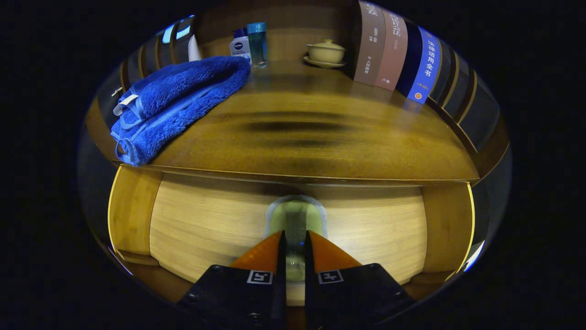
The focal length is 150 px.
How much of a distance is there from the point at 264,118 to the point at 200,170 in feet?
0.23

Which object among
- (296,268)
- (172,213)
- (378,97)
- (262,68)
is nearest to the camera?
(296,268)

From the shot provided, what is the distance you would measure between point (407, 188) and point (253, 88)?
29.7cm

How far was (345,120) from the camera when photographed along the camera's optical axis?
0.383 feet

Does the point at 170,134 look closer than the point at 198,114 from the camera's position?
Yes

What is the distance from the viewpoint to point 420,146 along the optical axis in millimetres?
104

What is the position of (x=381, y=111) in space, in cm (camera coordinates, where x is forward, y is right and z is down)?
(13.1, 9.2, -7.3)

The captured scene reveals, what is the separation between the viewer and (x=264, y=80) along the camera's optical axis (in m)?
0.17

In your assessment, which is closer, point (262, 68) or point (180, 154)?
point (180, 154)

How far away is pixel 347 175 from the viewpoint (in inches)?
3.34

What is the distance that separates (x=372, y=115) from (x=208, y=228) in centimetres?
25.6

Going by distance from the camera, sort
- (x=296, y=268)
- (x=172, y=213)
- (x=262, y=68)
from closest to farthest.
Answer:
(x=296, y=268)
(x=172, y=213)
(x=262, y=68)

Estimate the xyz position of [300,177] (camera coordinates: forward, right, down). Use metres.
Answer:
(0.084, 0.002, 0.004)

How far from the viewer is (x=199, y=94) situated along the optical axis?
10.9cm

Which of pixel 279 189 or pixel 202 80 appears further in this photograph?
pixel 279 189

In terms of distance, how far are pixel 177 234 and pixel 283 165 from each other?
8.88 inches

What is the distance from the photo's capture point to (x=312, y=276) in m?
0.06

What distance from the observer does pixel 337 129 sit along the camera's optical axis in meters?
0.11

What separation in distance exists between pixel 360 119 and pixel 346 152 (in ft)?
0.17

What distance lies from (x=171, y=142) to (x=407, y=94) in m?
0.33

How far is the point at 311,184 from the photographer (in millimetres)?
89

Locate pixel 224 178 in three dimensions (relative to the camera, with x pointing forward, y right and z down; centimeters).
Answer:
(8.9, -4.6, 0.5)

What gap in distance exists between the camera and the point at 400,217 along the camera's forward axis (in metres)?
0.18
